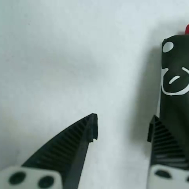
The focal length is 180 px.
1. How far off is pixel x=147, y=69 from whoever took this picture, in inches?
about 7.3 inches
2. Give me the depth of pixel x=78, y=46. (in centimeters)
about 19.0 centimeters
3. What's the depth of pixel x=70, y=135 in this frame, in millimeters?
about 107 millimeters
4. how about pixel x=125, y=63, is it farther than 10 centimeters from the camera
yes
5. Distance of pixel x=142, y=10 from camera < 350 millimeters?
yes
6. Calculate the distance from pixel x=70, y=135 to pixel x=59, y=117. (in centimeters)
about 9.7 centimeters
